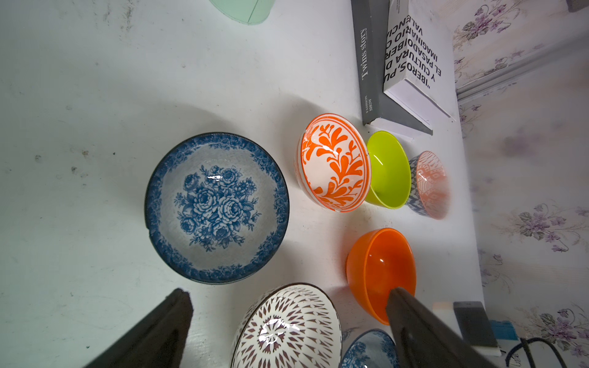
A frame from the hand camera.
Query: Robot, how far are your fingertips from the glossy blue-floral bowl at column 217, row 193?
Result: Around 14.9cm to the glossy blue-floral bowl at column 217, row 193.
Query: Which way, and how far, should the hand shift sideways to be centered on the plain orange bowl at column 381, row 261?
Result: Something like 13.8cm to the right.
Query: How distant is the plain lime bowl at column 389, row 190 from the gripper fingertips?
Result: Looks like 30.2cm.
Query: Tell me how much farther the gripper must advance to line up with the plain orange bowl at column 381, row 261.
Result: I'd say 16.8cm.
